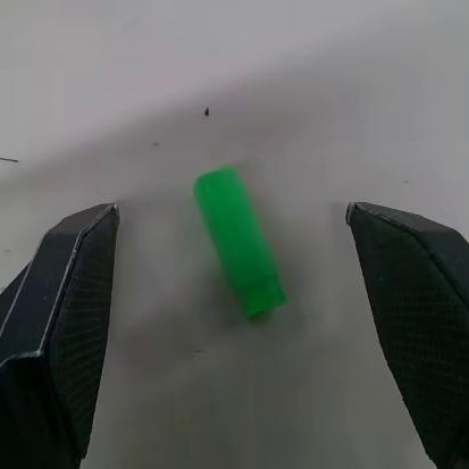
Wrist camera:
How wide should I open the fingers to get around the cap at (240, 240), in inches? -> ~0.4 inches
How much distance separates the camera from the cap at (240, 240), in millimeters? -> ~98 millimeters
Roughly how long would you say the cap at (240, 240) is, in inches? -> ~1.3 inches
